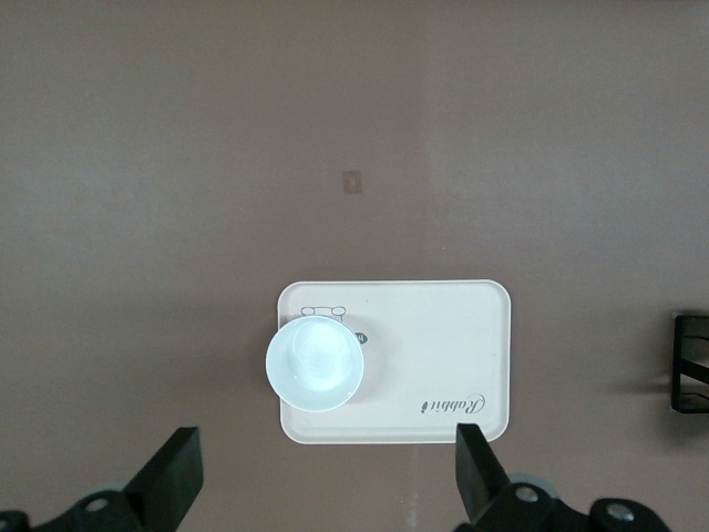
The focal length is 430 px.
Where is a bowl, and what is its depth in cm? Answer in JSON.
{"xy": [316, 365], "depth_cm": 56.0}
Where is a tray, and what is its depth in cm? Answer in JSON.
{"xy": [443, 333], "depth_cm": 57.1}
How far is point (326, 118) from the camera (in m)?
0.56
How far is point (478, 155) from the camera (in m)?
0.56
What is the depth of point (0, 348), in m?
0.58
